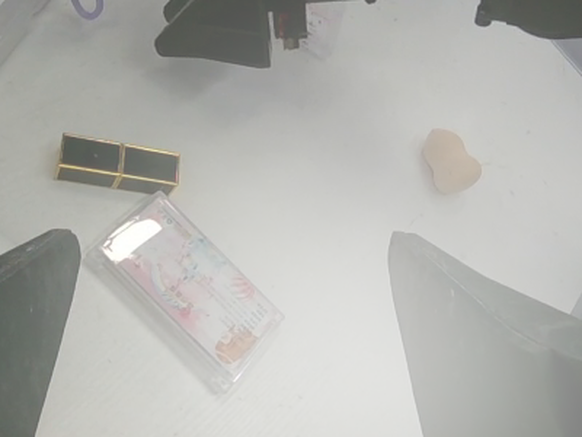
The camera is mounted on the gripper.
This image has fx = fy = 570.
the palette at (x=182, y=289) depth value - 13.6 inches.
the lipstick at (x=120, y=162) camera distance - 13.6 inches.
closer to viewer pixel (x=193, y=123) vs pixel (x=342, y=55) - Pixel (x=193, y=123).
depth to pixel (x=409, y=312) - 5.3 inches.
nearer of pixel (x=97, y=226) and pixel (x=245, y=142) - Pixel (x=97, y=226).
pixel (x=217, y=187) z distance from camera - 15.6 inches.
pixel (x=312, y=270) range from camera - 16.1 inches.
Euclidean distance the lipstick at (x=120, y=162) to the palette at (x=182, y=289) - 3.4 inches.
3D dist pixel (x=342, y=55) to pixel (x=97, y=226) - 10.5 inches.
